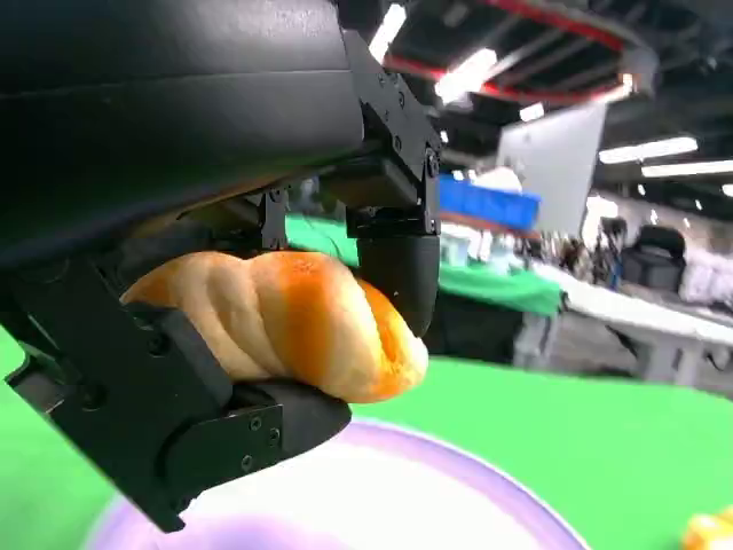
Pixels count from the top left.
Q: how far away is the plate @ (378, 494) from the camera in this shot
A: 24cm.
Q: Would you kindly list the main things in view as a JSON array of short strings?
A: ["black robotic gripper", "bread roll", "white plate with a pale purple rim", "green table surface", "yellow-orange object at the lower right edge", "blue object in the background", "black chair", "ceiling lights"]
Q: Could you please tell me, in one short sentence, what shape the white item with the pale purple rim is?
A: It appears to be round.
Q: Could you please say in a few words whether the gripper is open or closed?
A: Closed around an object.
